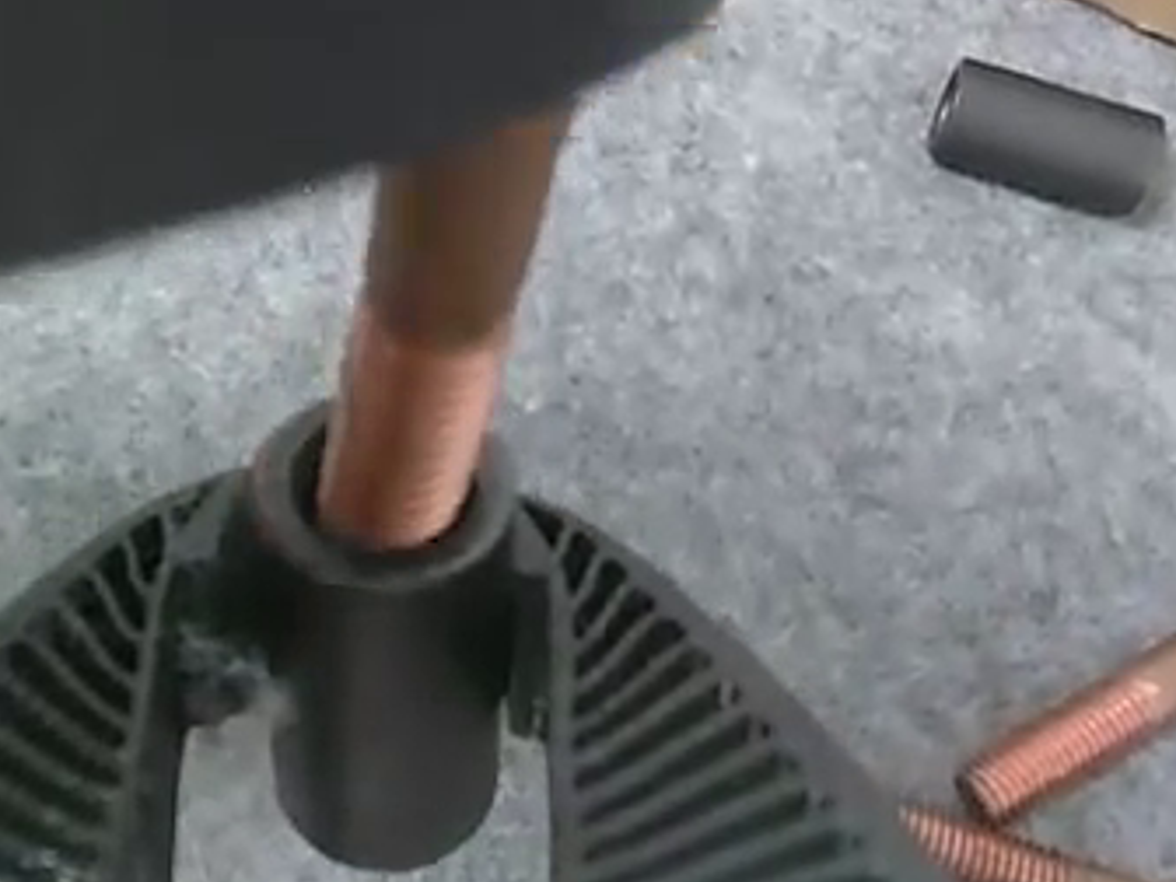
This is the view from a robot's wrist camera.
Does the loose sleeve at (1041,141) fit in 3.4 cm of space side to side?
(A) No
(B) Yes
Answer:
(B) Yes
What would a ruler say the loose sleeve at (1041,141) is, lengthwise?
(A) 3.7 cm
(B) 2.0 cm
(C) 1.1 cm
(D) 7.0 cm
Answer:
(A) 3.7 cm
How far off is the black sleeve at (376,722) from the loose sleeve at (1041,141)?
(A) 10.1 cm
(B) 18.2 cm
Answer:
(B) 18.2 cm
